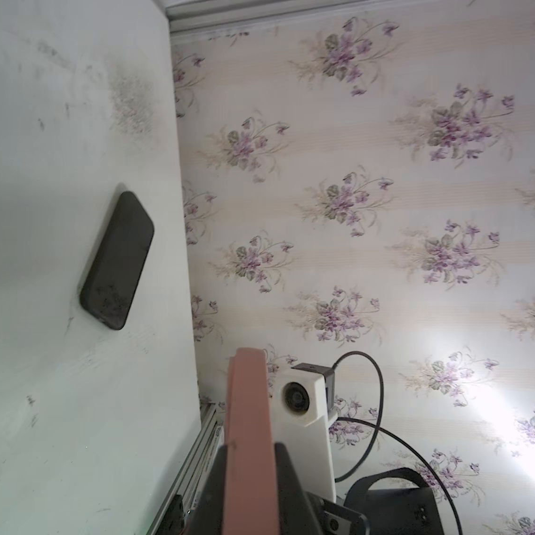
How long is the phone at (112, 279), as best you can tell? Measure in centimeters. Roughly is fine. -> 15 centimeters, roughly.
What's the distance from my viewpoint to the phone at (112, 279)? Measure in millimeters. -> 364 millimeters.
